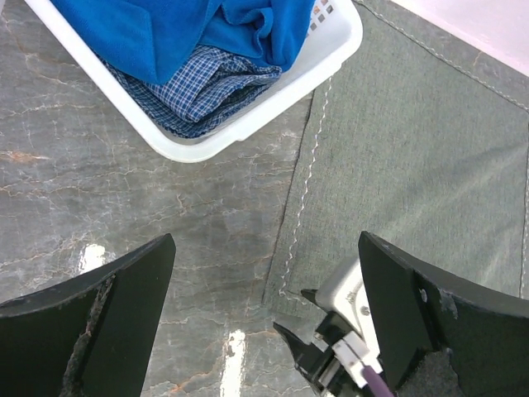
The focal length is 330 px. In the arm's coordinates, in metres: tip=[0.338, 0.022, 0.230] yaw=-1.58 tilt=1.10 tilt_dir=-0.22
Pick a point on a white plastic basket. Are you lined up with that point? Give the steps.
White plastic basket: pixel (333, 40)
Where the gripper would land, going straight down: (192, 250)
Error right in the picture ≈ 0.133 m
Error up in the picture ≈ 0.227 m
Picture right, in the arm's axes = (cos(yaw), sin(yaw)) = (cos(-1.58), sin(-1.58)) = (-0.009, -1.000)
Picture up, in the arm's axes = (-sin(yaw), cos(yaw)) = (1.000, -0.009)
Move = error right · picture right + error up · picture up = 0.133 · (-0.009, -1.000) + 0.227 · (1.000, -0.009) = (0.226, -0.135) m
Target = tip + move = (0.338, 0.022) + (0.226, -0.135) = (0.564, -0.113) m
Length of the move = √(0.226² + (-0.135)²) = 0.263 m
Lined up (within 0.02 m)? 0.263 ≥ 0.02, so no
